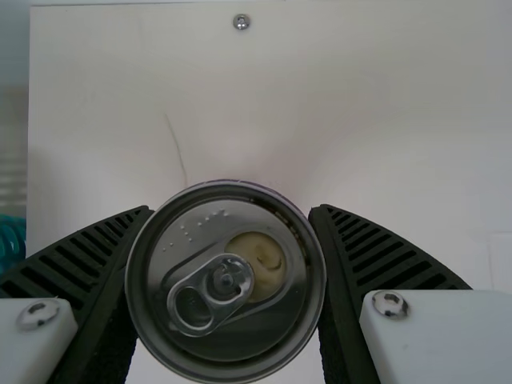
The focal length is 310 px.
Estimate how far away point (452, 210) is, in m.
0.246
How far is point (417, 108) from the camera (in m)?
0.252
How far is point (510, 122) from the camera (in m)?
0.255
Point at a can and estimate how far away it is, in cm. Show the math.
Pixel: (225, 287)
Endpoints: (126, 281), (325, 281)
Size in pixels = 325 - 126 = 199 px
Actual size ≈ 5.5 cm
Distance from the camera = focal length * actual size / size in pixels = 310 * 5.5 / 199 = 8.6 cm
